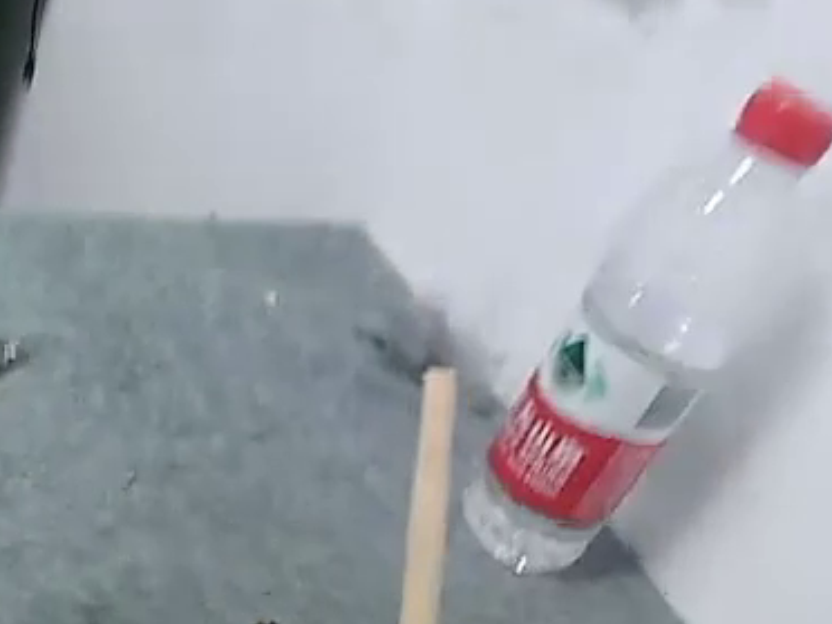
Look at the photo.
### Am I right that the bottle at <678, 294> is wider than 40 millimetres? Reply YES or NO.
YES.

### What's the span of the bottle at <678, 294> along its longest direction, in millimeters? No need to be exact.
213

